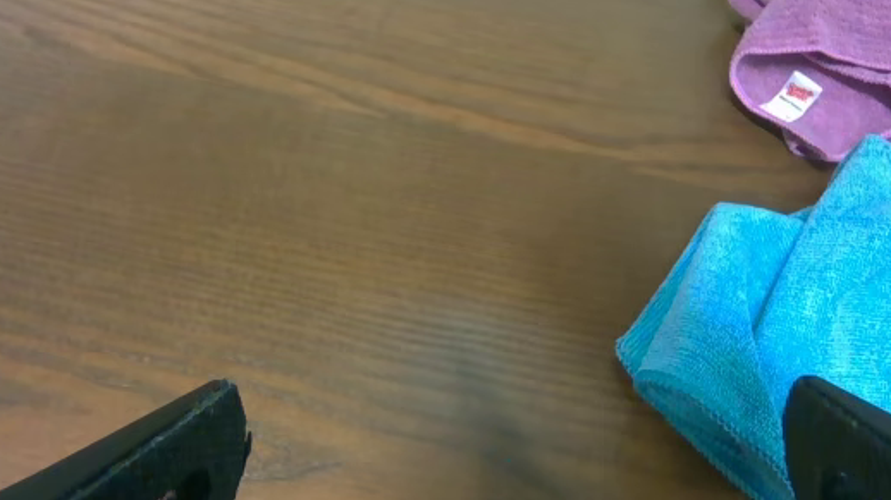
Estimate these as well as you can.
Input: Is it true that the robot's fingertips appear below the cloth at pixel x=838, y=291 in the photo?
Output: Yes.
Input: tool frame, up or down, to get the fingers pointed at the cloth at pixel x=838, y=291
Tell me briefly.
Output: It's down.
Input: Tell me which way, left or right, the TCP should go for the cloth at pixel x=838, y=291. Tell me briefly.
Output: Looks like right.
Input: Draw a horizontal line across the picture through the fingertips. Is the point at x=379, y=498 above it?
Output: No.
